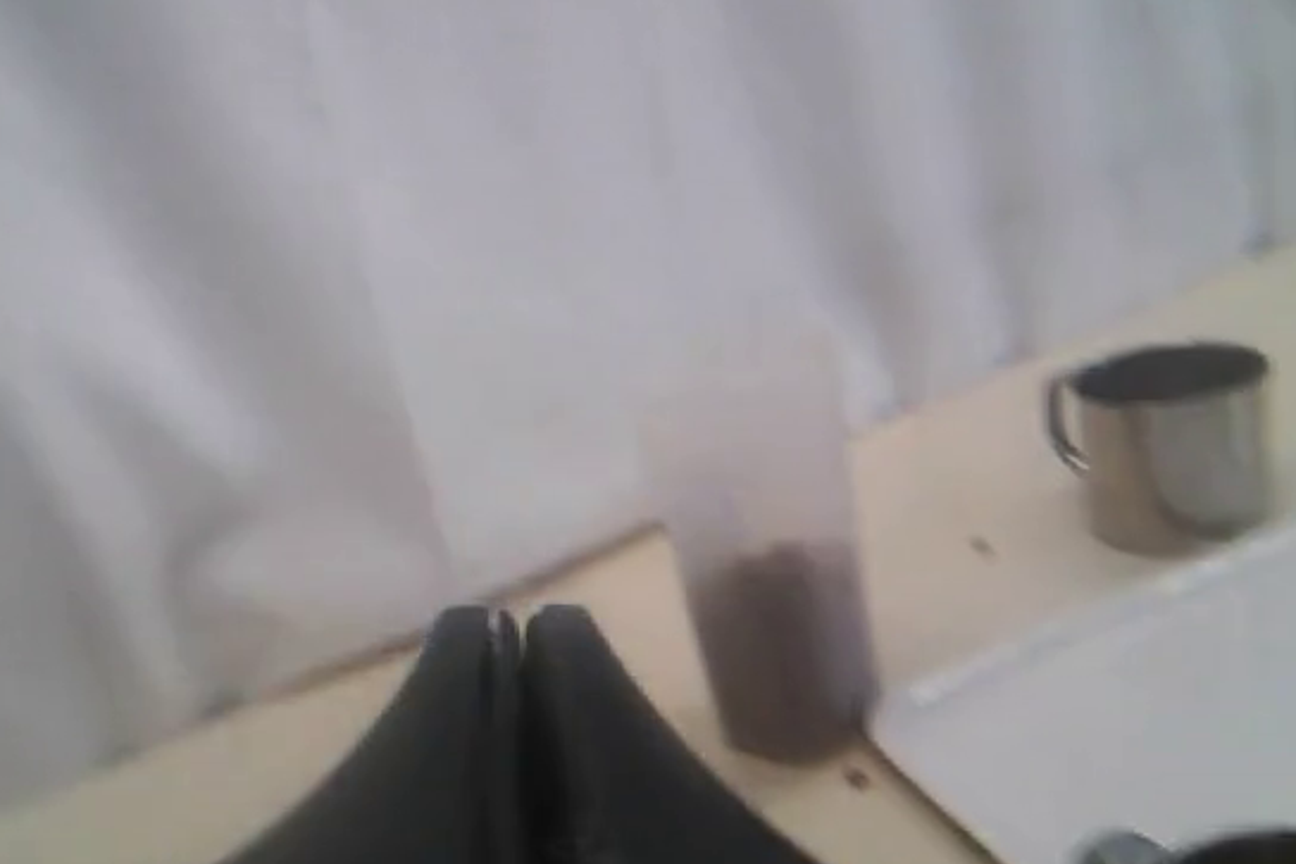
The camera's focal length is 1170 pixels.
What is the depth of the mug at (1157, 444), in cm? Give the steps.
True size ~ 9.9 cm
Edge pixels: (1157, 346), (1157, 553)
Size in pixels = 553 - 346 = 207 px
Depth = focal length * true size / size in pixels = 1170 * 9.9 / 207 = 56.0 cm
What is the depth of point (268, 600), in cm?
64.7
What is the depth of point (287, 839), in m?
0.072
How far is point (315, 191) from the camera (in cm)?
60.1
